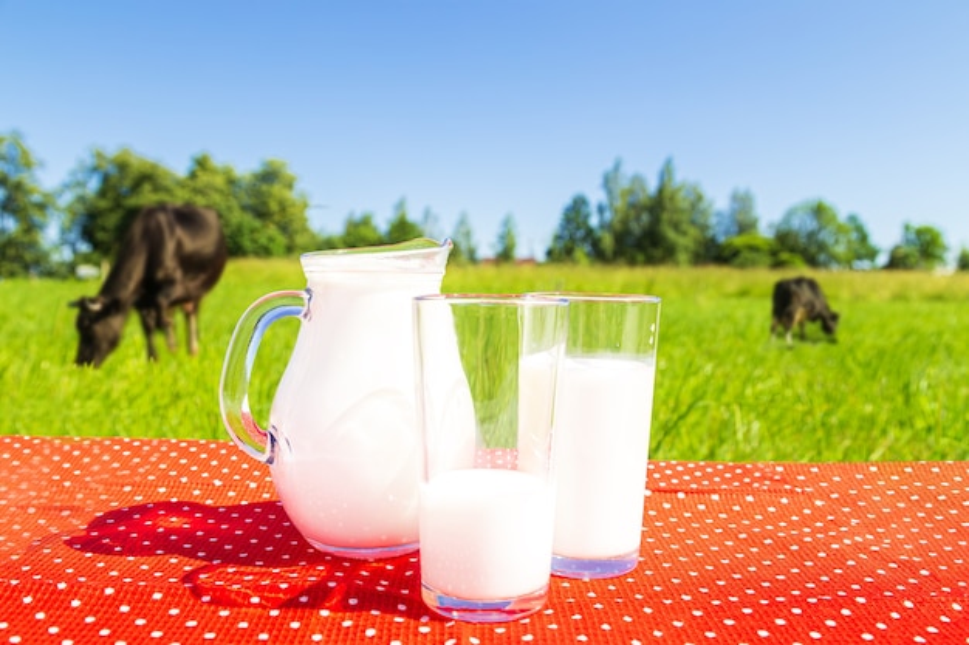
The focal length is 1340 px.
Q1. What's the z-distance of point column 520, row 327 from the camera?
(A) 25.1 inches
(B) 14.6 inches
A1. (A)

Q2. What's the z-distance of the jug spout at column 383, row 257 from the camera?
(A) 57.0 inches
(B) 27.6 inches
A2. (B)

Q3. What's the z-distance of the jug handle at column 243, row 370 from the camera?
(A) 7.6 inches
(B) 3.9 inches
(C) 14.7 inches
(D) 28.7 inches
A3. (D)

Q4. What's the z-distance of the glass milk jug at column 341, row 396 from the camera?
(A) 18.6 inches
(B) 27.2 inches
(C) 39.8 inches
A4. (B)

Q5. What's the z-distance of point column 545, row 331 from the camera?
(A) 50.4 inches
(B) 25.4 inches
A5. (B)

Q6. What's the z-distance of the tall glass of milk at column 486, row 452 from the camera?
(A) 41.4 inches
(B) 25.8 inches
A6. (B)

